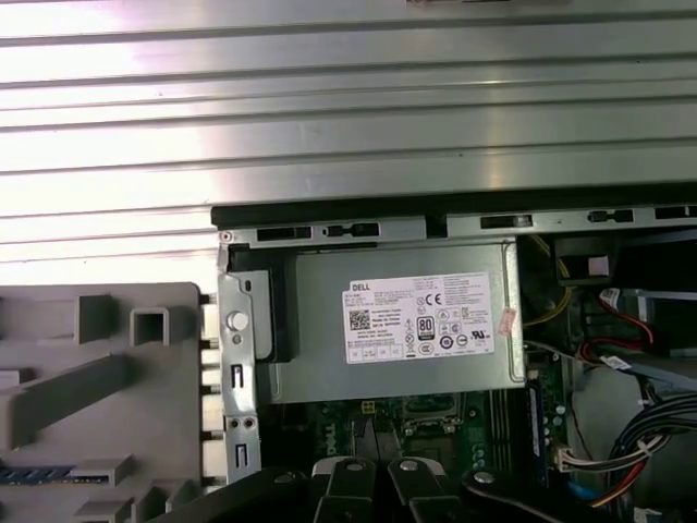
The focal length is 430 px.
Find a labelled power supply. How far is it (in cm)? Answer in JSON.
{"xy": [403, 328], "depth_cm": 22.4}
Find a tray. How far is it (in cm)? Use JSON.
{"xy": [99, 381], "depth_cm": 33.0}
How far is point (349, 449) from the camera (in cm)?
35.5
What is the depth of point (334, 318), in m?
0.223
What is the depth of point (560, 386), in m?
0.369
